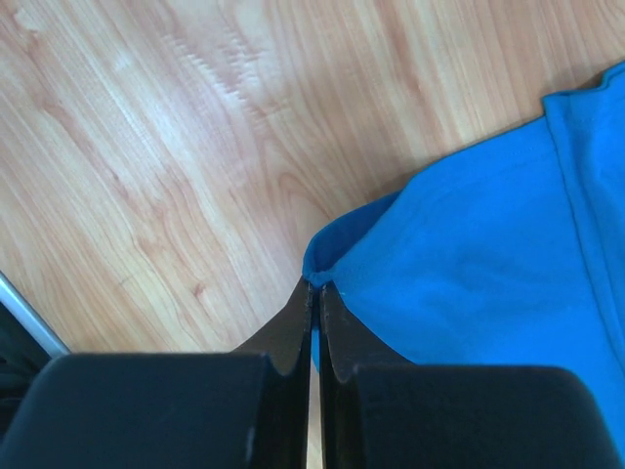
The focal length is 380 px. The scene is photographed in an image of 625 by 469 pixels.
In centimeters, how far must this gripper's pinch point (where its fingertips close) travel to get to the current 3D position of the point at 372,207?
8.1

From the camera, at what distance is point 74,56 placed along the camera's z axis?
0.18 metres

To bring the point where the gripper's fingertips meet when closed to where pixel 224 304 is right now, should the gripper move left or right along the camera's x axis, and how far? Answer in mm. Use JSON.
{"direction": "left", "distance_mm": 56}

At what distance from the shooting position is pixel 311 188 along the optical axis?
213 mm

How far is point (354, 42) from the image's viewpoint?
7.60 inches

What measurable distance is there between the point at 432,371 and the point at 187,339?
22.6 centimetres

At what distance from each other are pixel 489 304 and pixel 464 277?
2.9cm

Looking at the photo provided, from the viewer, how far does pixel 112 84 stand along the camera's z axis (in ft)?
0.61

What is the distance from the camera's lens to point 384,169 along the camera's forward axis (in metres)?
0.21

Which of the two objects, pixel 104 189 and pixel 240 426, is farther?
pixel 104 189

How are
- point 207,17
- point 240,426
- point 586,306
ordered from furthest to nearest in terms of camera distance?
point 586,306, point 207,17, point 240,426

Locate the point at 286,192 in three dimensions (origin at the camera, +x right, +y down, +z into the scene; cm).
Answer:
(-1.8, -2.5, 21.3)

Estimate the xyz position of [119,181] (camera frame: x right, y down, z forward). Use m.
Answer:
(-0.106, -0.030, 0.201)

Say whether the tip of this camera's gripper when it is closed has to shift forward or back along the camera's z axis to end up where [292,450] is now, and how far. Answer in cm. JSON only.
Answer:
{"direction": "back", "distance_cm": 8.6}

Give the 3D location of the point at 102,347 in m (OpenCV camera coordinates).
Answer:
(-0.132, 0.067, 0.229)

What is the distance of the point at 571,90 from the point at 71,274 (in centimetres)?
30.0

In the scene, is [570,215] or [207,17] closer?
[207,17]

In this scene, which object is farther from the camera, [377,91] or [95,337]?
[95,337]

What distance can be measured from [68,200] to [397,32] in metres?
0.19

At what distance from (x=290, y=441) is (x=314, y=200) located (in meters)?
0.17

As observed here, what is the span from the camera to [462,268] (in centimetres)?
23.3

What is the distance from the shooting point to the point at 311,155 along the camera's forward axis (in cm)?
20.8

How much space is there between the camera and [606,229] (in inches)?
8.90

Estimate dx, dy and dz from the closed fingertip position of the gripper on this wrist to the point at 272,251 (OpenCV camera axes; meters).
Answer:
(-0.026, -0.012, 0.073)

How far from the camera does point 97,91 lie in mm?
187

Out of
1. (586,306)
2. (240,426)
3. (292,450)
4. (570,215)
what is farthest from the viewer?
(586,306)

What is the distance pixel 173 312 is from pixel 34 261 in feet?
0.26
